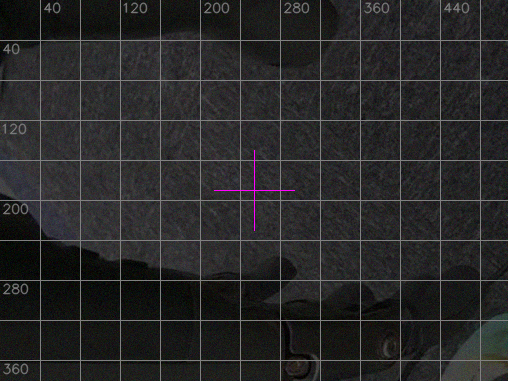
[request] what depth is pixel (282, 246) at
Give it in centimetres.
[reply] Approximately 92.6 centimetres
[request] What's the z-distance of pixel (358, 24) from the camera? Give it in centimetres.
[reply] Approximately 69.4 centimetres
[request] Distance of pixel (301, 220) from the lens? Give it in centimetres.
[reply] Approximately 87.8 centimetres
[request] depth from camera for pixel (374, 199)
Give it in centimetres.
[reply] Approximately 76.5 centimetres
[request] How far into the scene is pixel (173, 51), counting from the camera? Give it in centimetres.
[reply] Approximately 94.8 centimetres
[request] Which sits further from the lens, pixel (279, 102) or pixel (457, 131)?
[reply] Pixel (279, 102)
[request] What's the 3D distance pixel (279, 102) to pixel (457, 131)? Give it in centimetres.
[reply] Approximately 29.7 centimetres
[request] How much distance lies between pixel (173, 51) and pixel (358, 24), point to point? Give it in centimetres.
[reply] Approximately 37.8 centimetres
